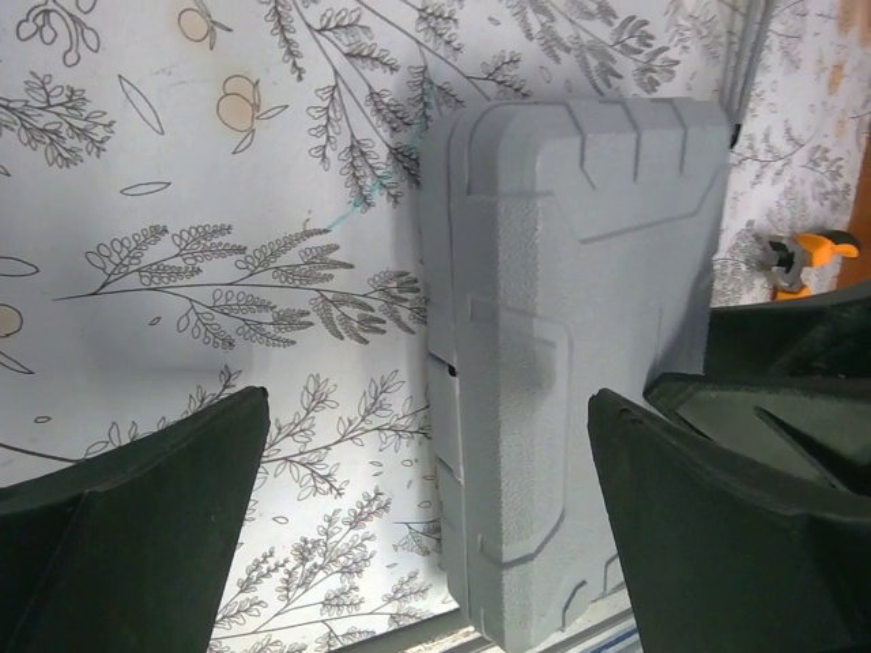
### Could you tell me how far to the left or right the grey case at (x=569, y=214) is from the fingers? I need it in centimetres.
right 4.0

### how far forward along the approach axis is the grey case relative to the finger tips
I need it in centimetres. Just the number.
3.7

